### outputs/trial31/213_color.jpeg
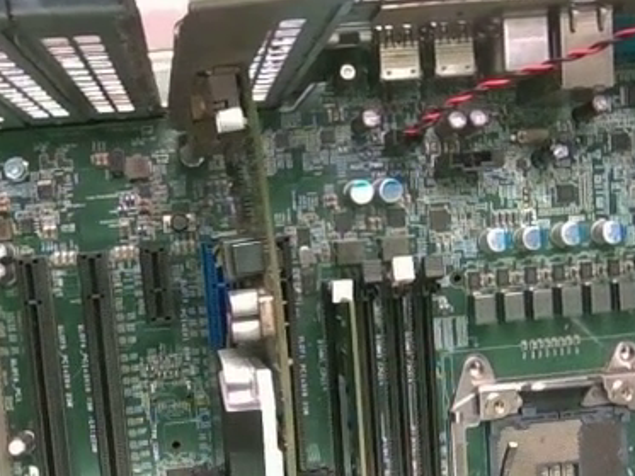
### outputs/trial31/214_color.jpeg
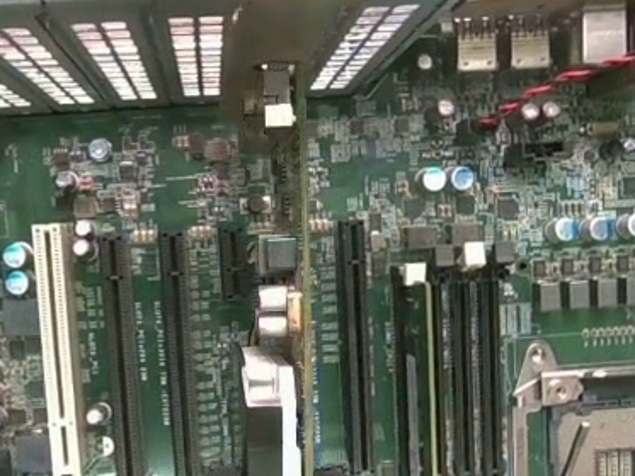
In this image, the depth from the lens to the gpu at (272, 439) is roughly 5.3 in.
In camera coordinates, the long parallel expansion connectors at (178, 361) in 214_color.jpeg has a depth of 9.0 in.
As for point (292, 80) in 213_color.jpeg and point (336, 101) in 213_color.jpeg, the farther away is point (336, 101) in 213_color.jpeg.
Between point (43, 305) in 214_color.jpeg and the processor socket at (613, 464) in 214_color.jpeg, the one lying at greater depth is the processor socket at (613, 464) in 214_color.jpeg.
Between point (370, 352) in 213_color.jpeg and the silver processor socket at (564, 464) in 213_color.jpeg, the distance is 3.3 in.
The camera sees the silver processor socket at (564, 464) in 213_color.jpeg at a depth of 9.8 in.
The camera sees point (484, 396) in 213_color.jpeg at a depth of 9.5 in.
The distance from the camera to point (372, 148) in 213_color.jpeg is 9.3 in.
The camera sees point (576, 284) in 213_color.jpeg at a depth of 9.8 in.
